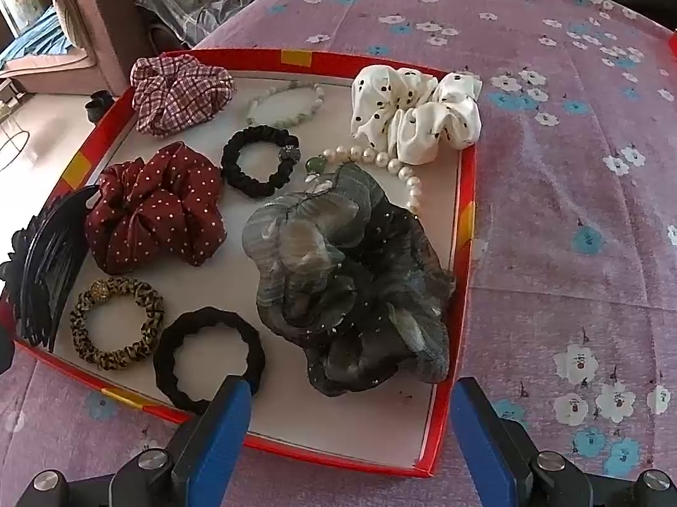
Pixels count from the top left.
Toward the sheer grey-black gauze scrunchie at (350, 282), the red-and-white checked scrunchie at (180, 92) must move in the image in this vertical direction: down.
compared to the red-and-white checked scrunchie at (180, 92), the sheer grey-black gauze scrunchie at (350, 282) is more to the right in this shot.
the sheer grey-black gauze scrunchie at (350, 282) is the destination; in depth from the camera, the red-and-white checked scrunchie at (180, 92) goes closer
